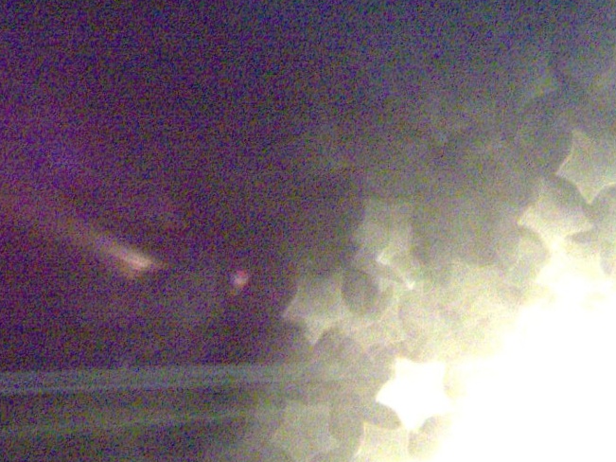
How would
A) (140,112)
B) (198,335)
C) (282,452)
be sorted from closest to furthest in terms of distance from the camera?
(282,452), (198,335), (140,112)

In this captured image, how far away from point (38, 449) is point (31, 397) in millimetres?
4439

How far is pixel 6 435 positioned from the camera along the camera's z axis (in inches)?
458

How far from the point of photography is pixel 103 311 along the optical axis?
66.9 feet

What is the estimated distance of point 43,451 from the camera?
10125mm

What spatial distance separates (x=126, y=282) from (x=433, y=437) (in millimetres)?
11001

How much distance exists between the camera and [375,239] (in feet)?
82.3

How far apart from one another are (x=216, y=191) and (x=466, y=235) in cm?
976

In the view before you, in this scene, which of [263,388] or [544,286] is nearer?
[263,388]

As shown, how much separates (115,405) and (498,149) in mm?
16879

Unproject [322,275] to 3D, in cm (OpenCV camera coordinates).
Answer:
(35, 111, 2387)

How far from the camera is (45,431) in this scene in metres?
11.9

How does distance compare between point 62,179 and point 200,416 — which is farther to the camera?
point 62,179

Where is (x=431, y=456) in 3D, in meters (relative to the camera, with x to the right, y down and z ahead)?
(1.30, 2.30, 9.80)

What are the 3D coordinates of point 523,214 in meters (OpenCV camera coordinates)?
(6.69, -0.46, 29.32)

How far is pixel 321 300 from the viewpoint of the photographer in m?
27.4

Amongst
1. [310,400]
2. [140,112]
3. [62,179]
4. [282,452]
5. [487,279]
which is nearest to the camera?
[282,452]

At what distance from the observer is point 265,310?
2417 centimetres

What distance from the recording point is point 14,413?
41.7 ft

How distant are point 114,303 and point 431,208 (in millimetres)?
12550

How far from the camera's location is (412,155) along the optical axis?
89.3 ft

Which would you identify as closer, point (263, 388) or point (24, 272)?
point (263, 388)

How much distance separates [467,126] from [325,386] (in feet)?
44.6
